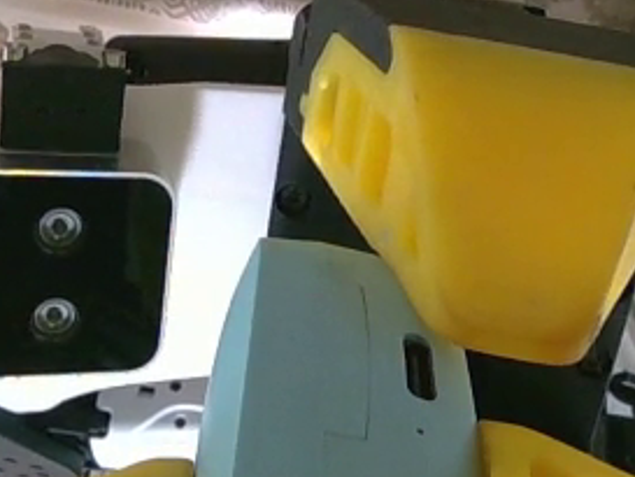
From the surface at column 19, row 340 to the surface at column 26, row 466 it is 12.3 in.
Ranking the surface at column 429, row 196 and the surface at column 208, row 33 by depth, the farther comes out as the surface at column 208, row 33.
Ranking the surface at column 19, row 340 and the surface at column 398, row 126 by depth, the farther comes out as the surface at column 19, row 340.
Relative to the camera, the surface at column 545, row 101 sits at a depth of 3.6 in.
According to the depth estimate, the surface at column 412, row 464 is 3.3 in from the camera.
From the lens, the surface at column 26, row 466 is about 17.8 in away.
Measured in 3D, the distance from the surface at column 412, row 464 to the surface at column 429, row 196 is 1.1 in.
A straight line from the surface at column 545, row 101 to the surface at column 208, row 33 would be 25.4 in long.
